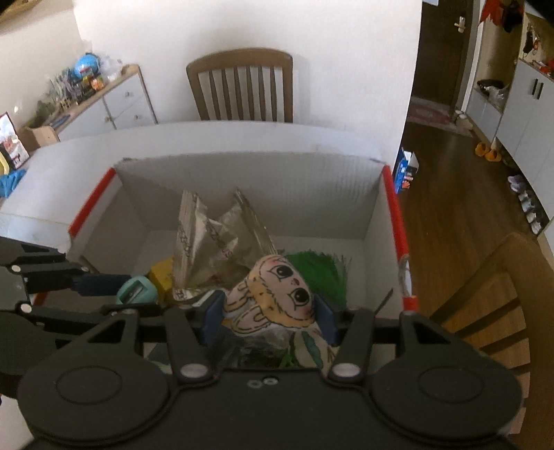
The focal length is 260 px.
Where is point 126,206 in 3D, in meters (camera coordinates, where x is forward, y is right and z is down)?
(0.269, -0.173, -0.036)

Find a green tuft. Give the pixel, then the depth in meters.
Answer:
(322, 273), 0.237 meters

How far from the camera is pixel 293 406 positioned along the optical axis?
1.80 inches

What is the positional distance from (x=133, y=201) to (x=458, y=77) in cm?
307.3

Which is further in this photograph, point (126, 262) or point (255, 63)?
point (255, 63)

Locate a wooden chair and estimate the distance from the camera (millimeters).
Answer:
[242, 89], 1017 millimeters

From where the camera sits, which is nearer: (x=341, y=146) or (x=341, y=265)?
(x=341, y=265)

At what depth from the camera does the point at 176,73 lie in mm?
1011

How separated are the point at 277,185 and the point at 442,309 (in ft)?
1.530

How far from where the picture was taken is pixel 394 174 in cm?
132.6

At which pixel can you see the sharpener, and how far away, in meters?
[136,290], 0.184 meters

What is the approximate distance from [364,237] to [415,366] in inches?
9.35

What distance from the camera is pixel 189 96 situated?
3.665 feet

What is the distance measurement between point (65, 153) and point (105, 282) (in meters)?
0.661

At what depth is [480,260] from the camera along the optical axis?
1052mm

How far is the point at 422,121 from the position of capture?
1901mm

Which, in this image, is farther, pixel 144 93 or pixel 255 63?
pixel 144 93

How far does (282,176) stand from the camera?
23.3 cm

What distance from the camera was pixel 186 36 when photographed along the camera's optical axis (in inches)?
33.59

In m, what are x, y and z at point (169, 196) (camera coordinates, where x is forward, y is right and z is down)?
(0.269, -0.115, -0.045)
